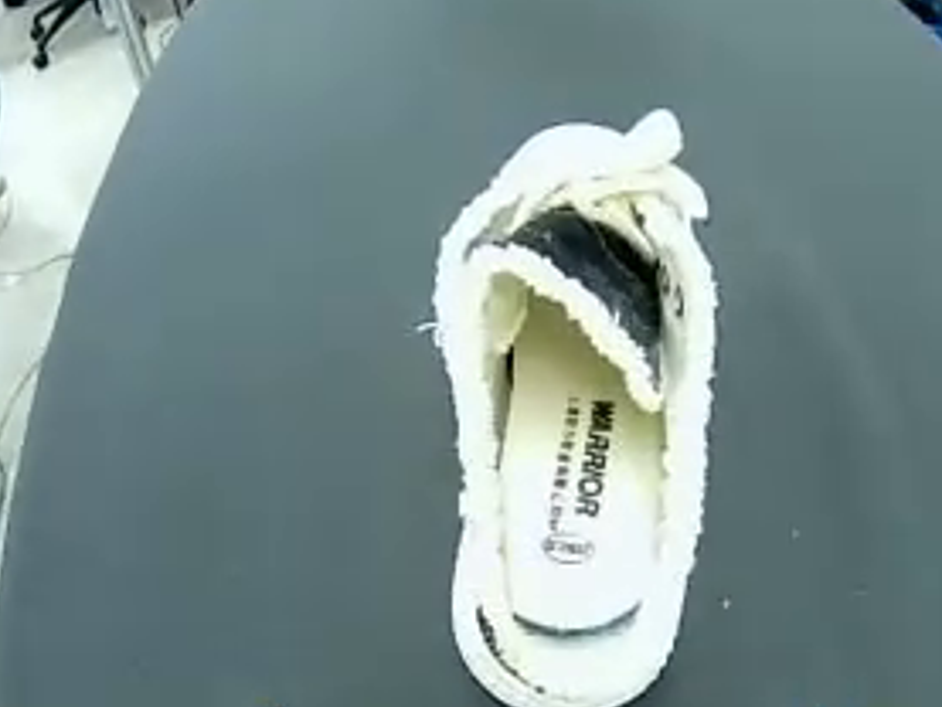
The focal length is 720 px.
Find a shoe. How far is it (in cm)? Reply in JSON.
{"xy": [573, 277], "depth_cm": 20.1}
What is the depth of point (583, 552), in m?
0.24
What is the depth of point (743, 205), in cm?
36.9
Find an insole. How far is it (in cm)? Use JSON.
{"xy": [579, 446], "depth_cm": 25.9}
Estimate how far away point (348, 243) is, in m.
0.34
